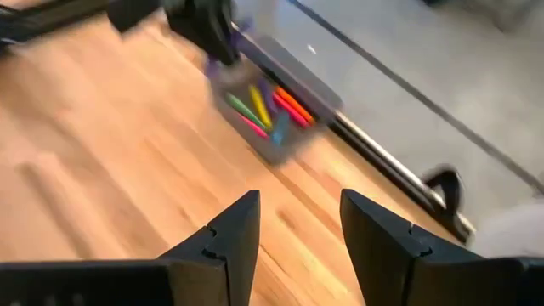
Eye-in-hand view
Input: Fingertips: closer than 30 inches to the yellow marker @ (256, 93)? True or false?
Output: True
